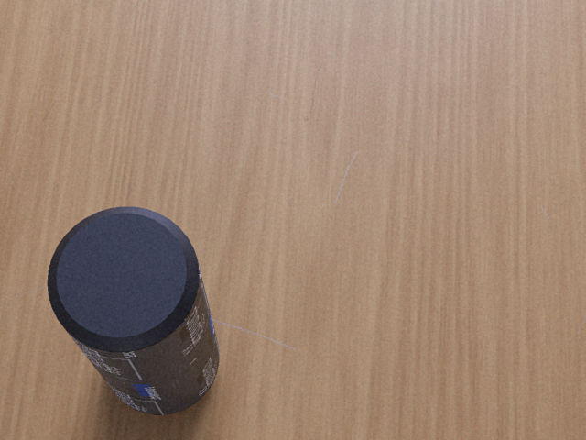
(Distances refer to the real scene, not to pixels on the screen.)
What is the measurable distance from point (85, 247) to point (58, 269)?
12mm

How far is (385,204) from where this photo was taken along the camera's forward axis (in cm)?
51.7

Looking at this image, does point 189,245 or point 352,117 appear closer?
point 189,245

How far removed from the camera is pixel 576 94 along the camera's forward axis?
539 millimetres

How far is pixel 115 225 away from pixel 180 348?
5.3cm

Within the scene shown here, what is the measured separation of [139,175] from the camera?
1.710ft

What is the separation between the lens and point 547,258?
50.8 centimetres

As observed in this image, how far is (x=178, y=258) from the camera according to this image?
36.6 cm

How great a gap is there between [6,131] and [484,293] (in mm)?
250

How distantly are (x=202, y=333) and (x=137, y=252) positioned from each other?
0.054m

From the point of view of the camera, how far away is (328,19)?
1.814ft

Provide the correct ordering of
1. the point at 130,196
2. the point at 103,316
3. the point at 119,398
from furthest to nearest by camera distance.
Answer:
the point at 130,196 → the point at 119,398 → the point at 103,316

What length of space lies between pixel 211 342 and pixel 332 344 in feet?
0.255

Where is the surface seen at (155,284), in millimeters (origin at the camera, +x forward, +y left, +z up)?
(362, 47, -22)

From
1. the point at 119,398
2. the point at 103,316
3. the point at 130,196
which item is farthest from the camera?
the point at 130,196

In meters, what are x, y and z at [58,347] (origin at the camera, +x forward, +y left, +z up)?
(0.491, 0.110, -0.060)

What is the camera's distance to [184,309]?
1.188 ft

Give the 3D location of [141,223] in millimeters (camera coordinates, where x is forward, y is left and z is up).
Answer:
(370, 53, -1)

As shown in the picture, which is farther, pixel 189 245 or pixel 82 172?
pixel 82 172

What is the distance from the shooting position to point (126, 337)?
1.169 ft

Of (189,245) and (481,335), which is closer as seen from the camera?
(189,245)

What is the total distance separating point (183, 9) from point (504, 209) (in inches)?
7.73

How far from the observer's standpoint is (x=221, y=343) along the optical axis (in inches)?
19.39
